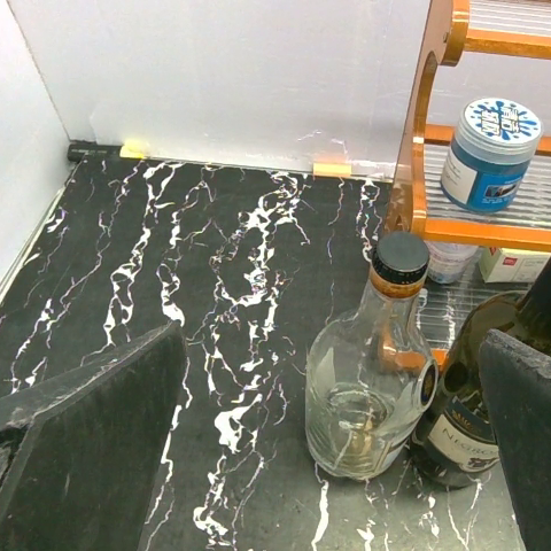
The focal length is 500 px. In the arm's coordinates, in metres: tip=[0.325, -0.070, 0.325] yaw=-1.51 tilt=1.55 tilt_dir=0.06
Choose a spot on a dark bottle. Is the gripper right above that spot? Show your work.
Dark bottle: at (451, 442)
Where the gripper would land: (300, 546)
Error right in the picture ≈ 0.103 m
Error up in the picture ≈ 0.051 m
Picture right, in the arm's axes = (cos(yaw), sin(yaw)) = (cos(-1.51), sin(-1.51)) = (0.061, -0.998)
Picture up, in the arm's axes = (-sin(yaw), cos(yaw)) = (0.998, 0.061)
Move = error right × picture right + error up × picture up = 0.103 × (0.061, -0.998) + 0.051 × (0.998, 0.061) = (0.057, -0.100) m
Target = tip + move = (0.325, -0.070) + (0.057, -0.100) = (0.382, -0.170) m
Distance to move = √(0.057² + (-0.100)²) = 0.115 m
Lined up (within 0.02 m)? 0.115 ≥ 0.02, so no
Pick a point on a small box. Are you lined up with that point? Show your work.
Small box: at (509, 264)
Where the gripper would land: (300, 546)
Error right in the picture ≈ 0.203 m
Error up in the picture ≈ 0.252 m
Picture right, in the arm's axes = (cos(yaw), sin(yaw)) = (cos(-1.51), sin(-1.51)) = (0.061, -0.998)
Picture up, in the arm's axes = (-sin(yaw), cos(yaw)) = (0.998, 0.061)
Move = error right × picture right + error up × picture up = 0.203 × (0.061, -0.998) + 0.252 × (0.998, 0.061) = (0.264, -0.187) m
Target = tip + move = (0.325, -0.070) + (0.264, -0.187) = (0.589, -0.257) m
Distance to move = √(0.264² + (-0.187)²) = 0.324 m
Lined up (within 0.02 m)? 0.324 ≥ 0.02, so no
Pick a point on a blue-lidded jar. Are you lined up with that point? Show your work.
Blue-lidded jar: at (498, 129)
Where the gripper would land: (300, 546)
Error right in the picture ≈ 0.132 m
Error up in the picture ≈ 0.239 m
Picture right, in the arm's axes = (cos(yaw), sin(yaw)) = (cos(-1.51), sin(-1.51)) = (0.061, -0.998)
Picture up, in the arm's axes = (-sin(yaw), cos(yaw)) = (0.998, 0.061)
Move = error right × picture right + error up × picture up = 0.132 × (0.061, -0.998) + 0.239 × (0.998, 0.061) = (0.247, -0.117) m
Target = tip + move = (0.325, -0.070) + (0.247, -0.117) = (0.572, -0.187) m
Distance to move = √(0.247² + (-0.117)²) = 0.273 m
Lined up (within 0.02 m)? 0.273 ≥ 0.02, so no
